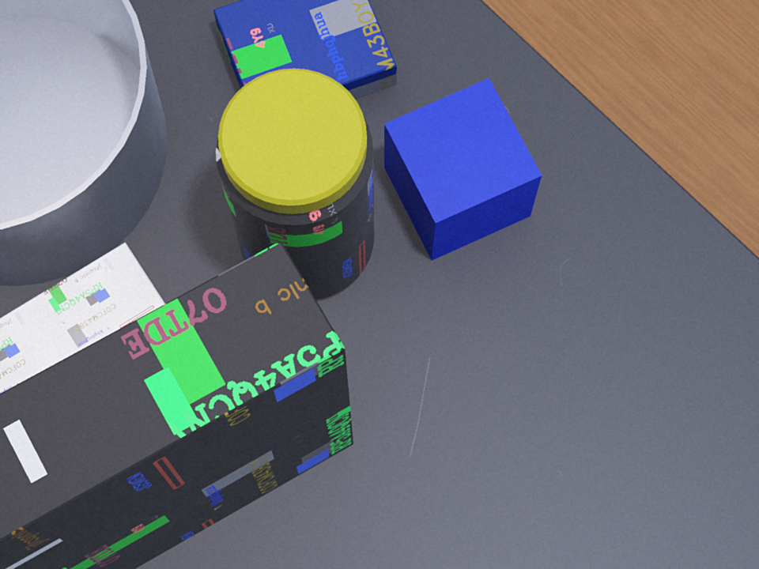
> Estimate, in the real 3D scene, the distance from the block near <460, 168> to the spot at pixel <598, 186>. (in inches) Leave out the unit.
4.0
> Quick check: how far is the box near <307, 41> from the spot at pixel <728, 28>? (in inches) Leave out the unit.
39.6
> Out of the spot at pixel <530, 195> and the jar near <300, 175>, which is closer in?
jar near <300, 175>
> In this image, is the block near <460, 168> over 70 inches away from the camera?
No
